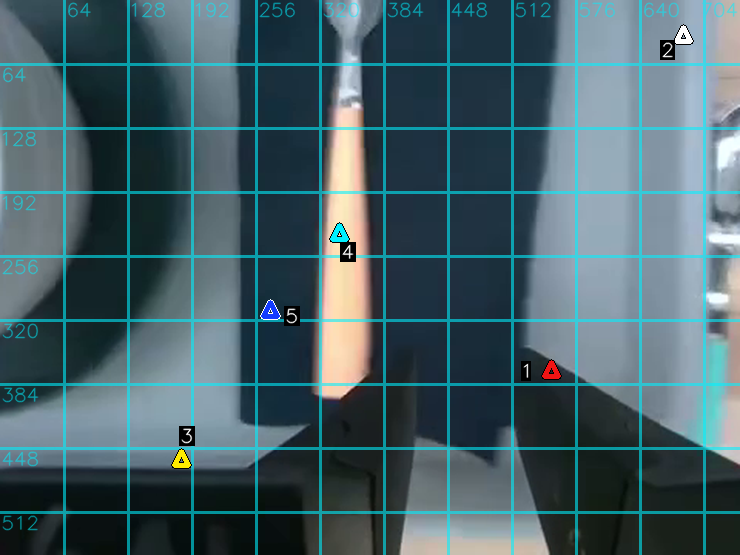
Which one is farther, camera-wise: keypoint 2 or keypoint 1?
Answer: keypoint 2
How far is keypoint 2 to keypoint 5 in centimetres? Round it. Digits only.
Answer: 18
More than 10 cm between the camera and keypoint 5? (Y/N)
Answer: Y
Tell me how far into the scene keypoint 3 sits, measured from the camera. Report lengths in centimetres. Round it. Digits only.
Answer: 23
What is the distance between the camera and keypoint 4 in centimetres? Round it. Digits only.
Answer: 19
